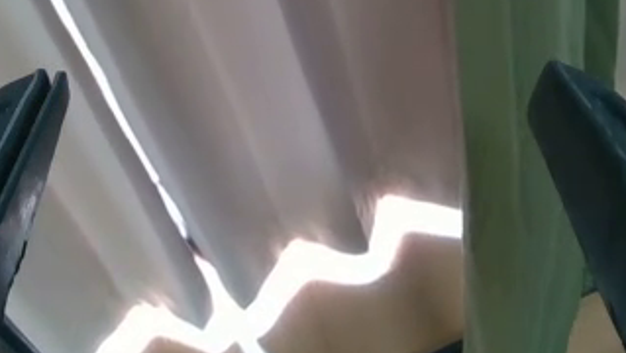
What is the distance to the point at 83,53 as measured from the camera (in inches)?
22.12

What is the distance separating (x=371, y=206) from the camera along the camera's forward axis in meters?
0.847

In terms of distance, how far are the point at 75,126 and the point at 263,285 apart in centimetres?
37.0

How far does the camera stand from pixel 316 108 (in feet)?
2.291

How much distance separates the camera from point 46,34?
534 mm

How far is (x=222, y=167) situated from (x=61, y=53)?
8.88 inches

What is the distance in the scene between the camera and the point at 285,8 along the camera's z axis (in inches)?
23.91

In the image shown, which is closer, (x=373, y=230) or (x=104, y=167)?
(x=104, y=167)

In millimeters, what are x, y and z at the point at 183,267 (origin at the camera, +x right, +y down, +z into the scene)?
(-160, 110, 789)

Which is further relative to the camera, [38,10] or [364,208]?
[364,208]

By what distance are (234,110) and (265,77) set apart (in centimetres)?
4.9

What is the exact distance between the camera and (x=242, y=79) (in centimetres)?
64.1

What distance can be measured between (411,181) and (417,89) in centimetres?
14.5

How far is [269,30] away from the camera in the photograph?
0.614 m

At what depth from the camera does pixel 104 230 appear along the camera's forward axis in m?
0.706

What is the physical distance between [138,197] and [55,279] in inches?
6.56

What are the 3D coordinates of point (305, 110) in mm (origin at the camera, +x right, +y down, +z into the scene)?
(-10, -73, 695)

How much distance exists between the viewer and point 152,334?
0.863 meters

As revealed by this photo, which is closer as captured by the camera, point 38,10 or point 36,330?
point 38,10

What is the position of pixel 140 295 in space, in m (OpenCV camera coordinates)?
(-0.216, 0.146, 0.799)

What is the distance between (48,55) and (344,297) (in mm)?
564
